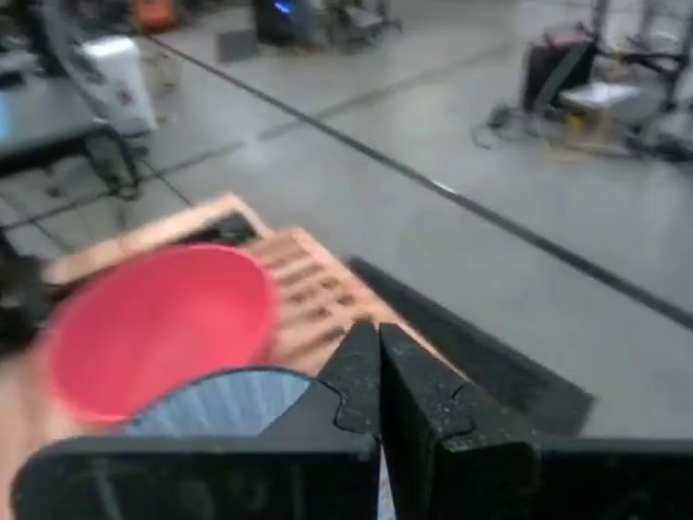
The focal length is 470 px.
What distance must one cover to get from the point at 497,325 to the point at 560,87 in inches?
68.01

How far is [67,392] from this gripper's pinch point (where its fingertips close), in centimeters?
23.6

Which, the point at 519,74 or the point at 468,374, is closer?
the point at 468,374

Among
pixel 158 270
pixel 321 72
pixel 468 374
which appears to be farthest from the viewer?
pixel 321 72

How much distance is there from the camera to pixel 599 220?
2.091 m

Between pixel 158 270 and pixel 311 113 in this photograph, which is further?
pixel 311 113

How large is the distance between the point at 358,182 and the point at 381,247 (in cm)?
59.6

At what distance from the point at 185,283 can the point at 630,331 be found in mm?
1666

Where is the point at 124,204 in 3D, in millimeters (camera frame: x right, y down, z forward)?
(-720, -180, 1493)

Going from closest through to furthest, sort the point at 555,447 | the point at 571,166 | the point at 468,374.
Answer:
the point at 555,447
the point at 468,374
the point at 571,166

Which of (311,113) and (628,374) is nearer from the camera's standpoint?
(628,374)

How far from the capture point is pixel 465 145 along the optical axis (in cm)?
277.6

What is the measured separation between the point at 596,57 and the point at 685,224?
1.202 m

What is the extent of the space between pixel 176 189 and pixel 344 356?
2829 millimetres

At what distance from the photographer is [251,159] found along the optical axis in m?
2.909

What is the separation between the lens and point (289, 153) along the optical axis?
9.547ft

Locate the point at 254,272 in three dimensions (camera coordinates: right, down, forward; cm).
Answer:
(-6.4, 0.9, 32.3)

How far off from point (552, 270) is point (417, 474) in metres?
1.973

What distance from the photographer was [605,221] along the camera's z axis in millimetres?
2086

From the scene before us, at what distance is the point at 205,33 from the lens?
532.7cm

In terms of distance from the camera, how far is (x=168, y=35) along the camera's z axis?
5.356 m

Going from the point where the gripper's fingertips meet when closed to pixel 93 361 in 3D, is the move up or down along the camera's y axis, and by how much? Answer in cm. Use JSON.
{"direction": "down", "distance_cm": 4.9}

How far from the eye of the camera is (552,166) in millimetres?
2490

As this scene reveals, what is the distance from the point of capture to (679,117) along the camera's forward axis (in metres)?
2.600

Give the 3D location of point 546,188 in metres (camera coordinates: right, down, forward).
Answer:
(0.988, -0.353, 2.339)

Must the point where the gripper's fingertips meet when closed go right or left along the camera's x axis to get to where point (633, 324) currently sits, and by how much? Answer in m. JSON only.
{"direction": "right", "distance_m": 0.975}

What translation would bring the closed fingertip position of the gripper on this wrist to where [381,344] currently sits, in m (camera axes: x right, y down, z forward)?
(0.000, -0.002, -0.017)
